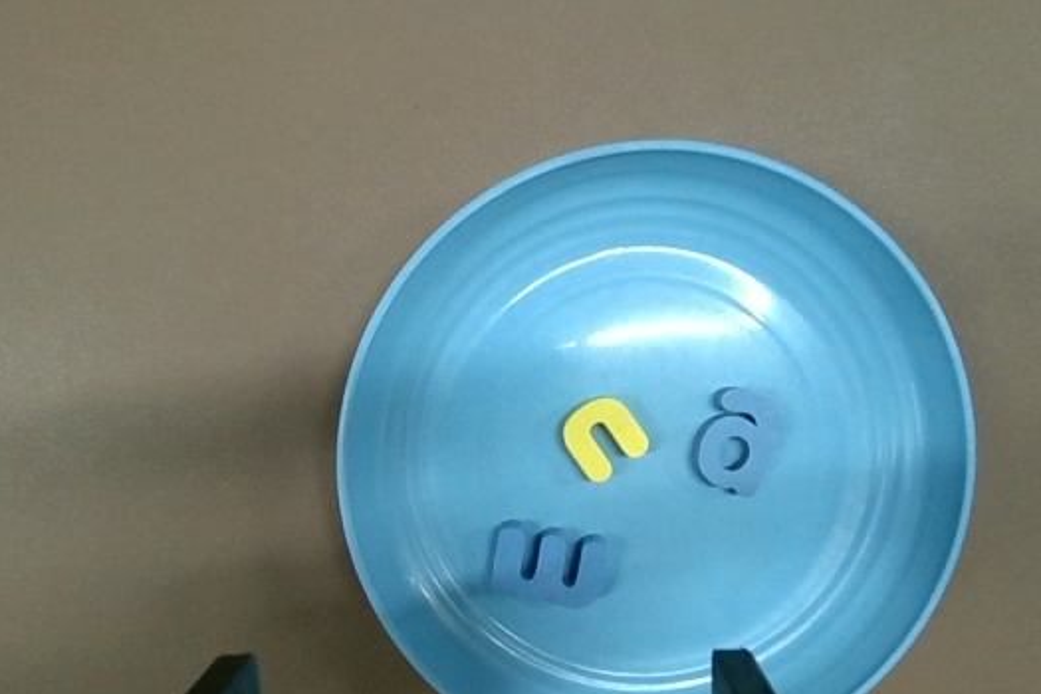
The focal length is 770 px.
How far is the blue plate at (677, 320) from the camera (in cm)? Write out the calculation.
Real span ≈ 19.5 cm
Edge pixels: (356, 562), (955, 346)
Apparent span = sqrt((955 - 356)^2 + (562 - 346)^2) = 637 px
Distance from the camera = focal length * real span / apparent span = 770 * 19.5 / 637 = 23.6 cm
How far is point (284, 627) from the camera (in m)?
0.260
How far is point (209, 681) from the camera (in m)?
0.135
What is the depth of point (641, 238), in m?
0.249
